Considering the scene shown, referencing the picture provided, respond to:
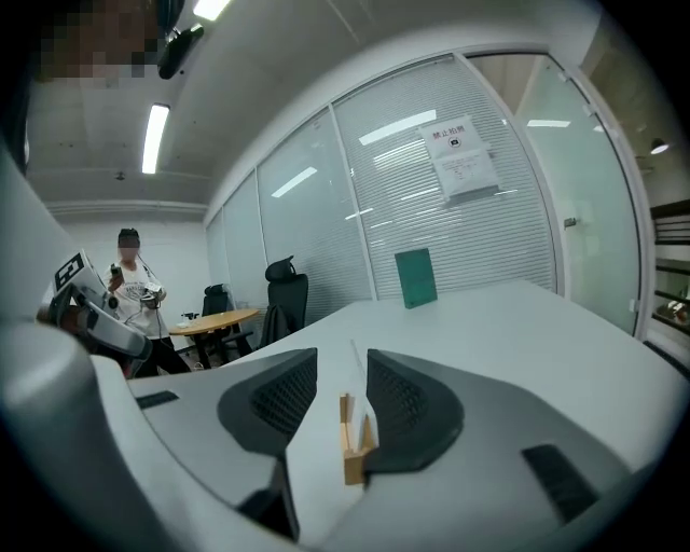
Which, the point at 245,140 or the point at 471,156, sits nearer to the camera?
the point at 471,156

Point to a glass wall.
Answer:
[474,215]

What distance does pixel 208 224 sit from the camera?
2.776 meters

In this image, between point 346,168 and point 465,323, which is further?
point 346,168

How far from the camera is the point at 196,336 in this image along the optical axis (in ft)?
4.109

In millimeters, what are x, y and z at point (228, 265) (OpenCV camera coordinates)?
(-1860, -111, 2312)

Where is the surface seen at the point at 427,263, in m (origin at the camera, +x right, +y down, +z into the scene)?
(0.400, -0.043, 0.717)

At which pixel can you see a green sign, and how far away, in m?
(415, 277), 0.710 m

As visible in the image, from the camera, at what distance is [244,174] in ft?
5.938

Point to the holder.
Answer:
(353, 452)

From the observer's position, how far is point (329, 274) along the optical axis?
1.239 m

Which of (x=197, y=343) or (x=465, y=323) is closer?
(x=465, y=323)

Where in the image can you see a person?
(132, 298)

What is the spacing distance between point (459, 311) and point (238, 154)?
10.245 feet

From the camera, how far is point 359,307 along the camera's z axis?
94.5 cm

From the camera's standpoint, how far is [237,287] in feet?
7.117

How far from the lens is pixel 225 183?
7.073ft

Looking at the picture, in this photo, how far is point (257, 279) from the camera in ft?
5.985

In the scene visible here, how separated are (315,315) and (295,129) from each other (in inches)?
70.54

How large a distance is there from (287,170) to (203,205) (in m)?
2.797

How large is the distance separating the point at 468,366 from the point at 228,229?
2.963 metres
